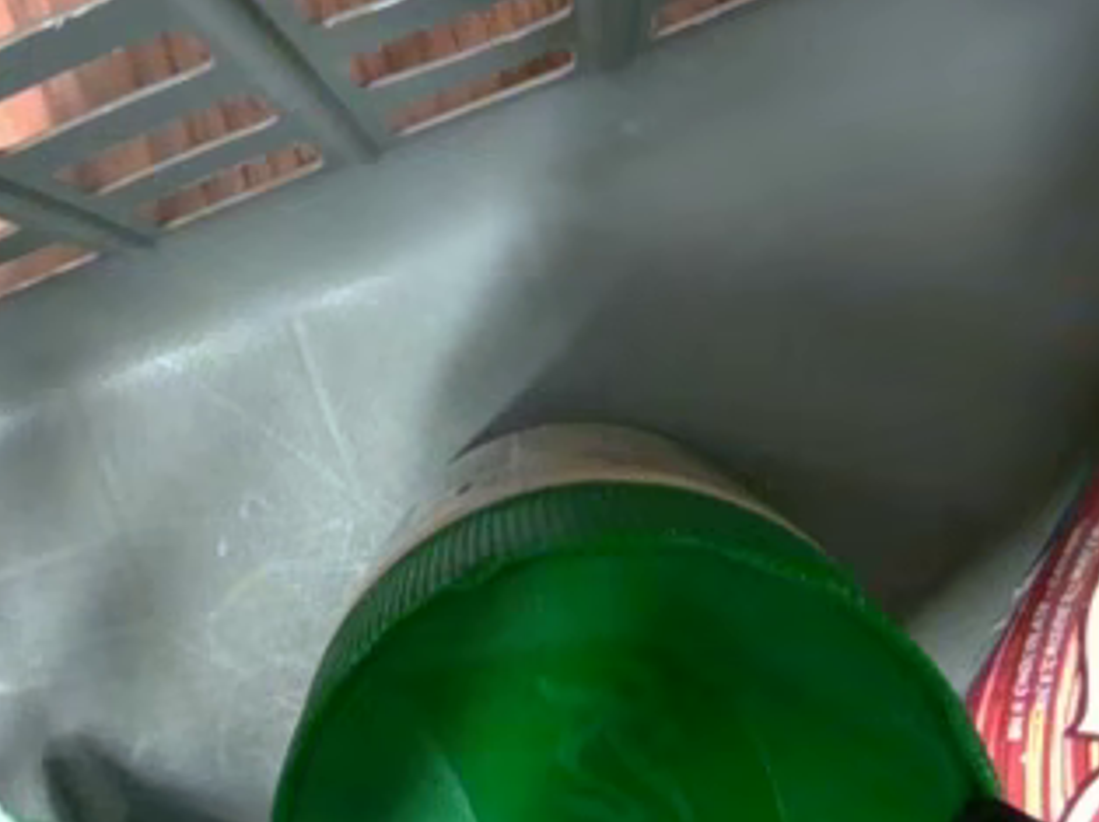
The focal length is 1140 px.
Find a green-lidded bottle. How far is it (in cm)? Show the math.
Pixel: (638, 767)
Opposite edges: (292, 757), (981, 757)
Size in the image = 981 - 292 = 689 px
Actual size ~ 5.9 cm
Distance from the camera = focal length * actual size / size in the image = 1140 * 5.9 / 689 = 9.8 cm
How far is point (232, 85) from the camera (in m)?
0.12
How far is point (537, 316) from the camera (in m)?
0.18
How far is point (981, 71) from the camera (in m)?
0.16
